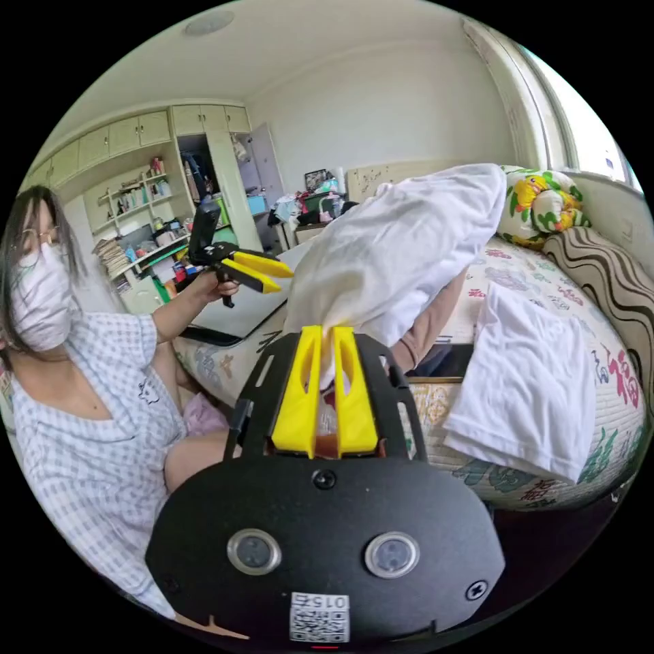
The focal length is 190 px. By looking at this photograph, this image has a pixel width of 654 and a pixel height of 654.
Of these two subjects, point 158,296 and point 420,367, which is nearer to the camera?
point 420,367

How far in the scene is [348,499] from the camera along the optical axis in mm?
39

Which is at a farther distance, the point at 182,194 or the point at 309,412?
the point at 182,194

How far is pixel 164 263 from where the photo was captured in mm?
1789

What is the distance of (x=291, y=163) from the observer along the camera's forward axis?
80.40 inches

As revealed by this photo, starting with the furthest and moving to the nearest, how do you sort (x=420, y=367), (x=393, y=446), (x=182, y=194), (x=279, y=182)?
1. (x=279, y=182)
2. (x=182, y=194)
3. (x=420, y=367)
4. (x=393, y=446)

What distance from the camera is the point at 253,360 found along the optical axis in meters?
0.353

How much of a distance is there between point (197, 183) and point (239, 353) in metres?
2.660

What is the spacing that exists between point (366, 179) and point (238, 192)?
5.654 feet

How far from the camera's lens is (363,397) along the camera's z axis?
75mm

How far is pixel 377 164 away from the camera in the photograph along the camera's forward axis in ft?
5.377

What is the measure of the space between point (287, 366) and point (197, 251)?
32.8cm

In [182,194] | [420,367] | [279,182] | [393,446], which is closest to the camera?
[393,446]

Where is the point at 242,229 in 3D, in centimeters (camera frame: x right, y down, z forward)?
(-120.2, -141.7, 230.7)

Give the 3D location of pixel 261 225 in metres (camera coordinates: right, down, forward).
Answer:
(-1.101, -1.732, 2.763)

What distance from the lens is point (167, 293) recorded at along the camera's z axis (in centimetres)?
184.1

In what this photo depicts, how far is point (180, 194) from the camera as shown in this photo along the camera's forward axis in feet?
5.185

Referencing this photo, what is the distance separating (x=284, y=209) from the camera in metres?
1.990

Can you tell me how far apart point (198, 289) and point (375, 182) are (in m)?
2.278

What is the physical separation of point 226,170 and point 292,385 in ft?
10.209

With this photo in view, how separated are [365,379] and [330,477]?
0.045 m

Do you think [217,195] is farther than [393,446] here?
Yes

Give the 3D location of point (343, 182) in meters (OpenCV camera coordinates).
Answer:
(0.180, -1.784, 1.903)
